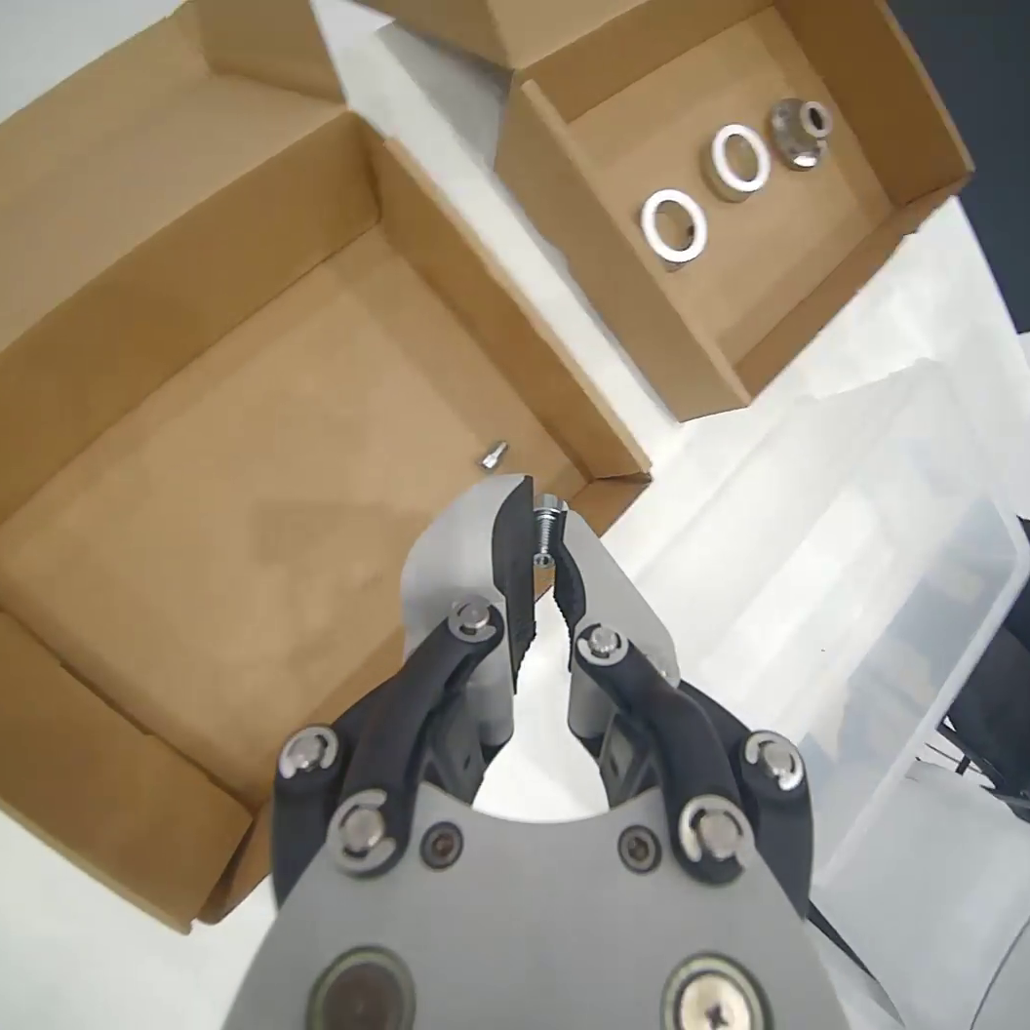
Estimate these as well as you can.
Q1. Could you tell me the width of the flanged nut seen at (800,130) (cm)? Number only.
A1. 4.1

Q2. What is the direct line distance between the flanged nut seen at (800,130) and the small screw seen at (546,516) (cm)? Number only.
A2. 41.2

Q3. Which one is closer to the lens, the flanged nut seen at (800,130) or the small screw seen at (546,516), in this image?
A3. small screw

